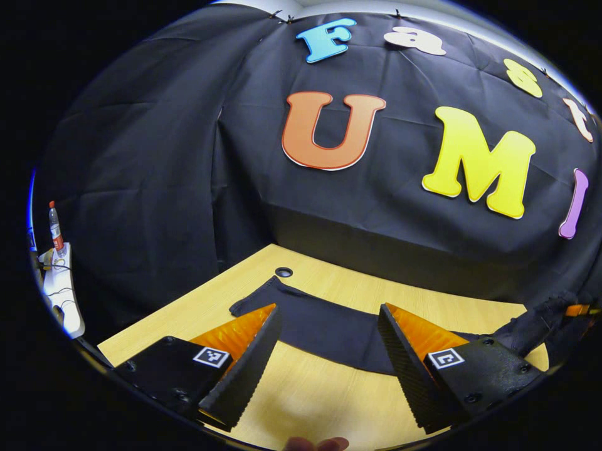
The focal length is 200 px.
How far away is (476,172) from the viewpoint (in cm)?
37.1

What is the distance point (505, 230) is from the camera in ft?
1.167

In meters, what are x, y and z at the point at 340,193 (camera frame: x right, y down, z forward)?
(0.112, -0.107, 0.568)

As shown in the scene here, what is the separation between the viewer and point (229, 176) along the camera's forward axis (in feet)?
2.324

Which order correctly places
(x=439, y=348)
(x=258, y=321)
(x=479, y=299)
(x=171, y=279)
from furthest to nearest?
(x=171, y=279), (x=479, y=299), (x=258, y=321), (x=439, y=348)

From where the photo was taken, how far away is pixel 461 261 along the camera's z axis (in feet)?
1.487

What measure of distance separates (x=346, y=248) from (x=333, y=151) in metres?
0.343

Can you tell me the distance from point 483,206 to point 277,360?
0.659 metres

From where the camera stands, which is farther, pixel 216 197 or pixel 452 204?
pixel 216 197

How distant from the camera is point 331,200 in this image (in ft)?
1.915

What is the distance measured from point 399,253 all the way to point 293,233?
0.359m

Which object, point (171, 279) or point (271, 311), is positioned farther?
point (171, 279)

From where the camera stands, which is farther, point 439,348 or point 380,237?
point 380,237

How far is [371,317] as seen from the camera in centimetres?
41.4

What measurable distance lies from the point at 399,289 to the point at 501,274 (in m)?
0.384

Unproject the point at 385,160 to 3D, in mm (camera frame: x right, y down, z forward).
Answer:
(227, -209, 489)

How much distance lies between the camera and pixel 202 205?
0.695 meters

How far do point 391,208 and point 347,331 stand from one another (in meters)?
0.384

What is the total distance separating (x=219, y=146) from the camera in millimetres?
661

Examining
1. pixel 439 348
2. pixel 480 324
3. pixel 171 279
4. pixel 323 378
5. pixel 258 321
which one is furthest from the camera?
pixel 171 279

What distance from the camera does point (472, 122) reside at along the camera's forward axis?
33.3 cm

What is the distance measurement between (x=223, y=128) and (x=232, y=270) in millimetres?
566

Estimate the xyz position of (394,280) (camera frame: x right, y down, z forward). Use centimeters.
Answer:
(30.5, 21.3, 59.3)
